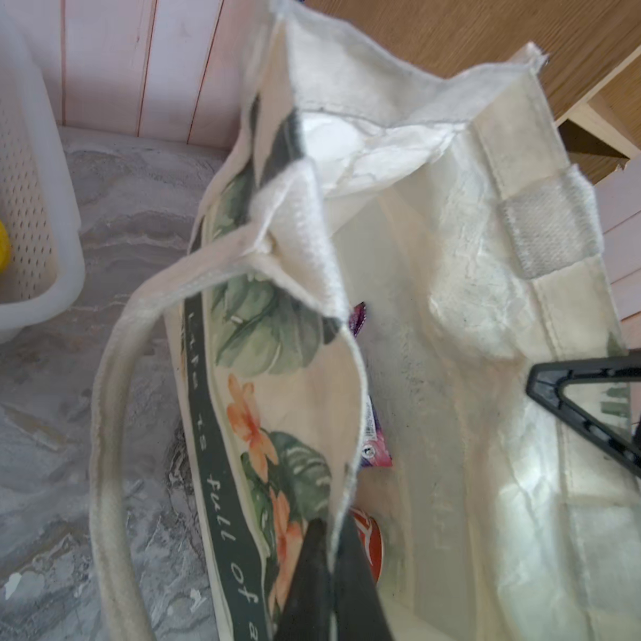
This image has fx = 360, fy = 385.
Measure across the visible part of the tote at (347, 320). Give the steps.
True span ≈ 21.4 cm
Opposite edges: (118, 320), (616, 320)
Span in pixels = 616 - 118 = 498 px
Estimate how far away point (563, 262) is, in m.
0.17
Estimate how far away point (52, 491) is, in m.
0.26
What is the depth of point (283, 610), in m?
0.07
